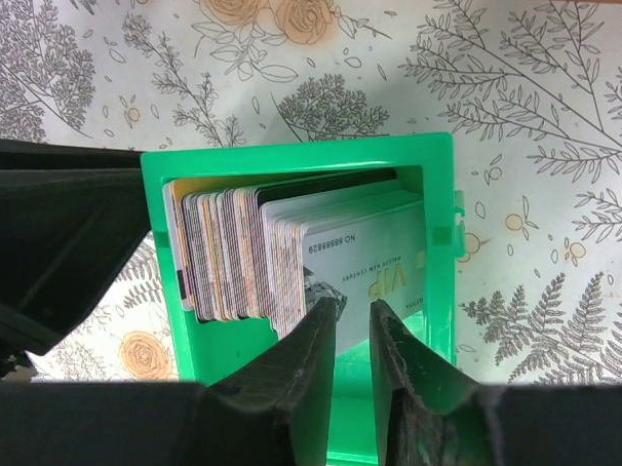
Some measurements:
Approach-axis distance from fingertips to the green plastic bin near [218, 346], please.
2.4 centimeters

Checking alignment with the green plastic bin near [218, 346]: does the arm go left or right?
left

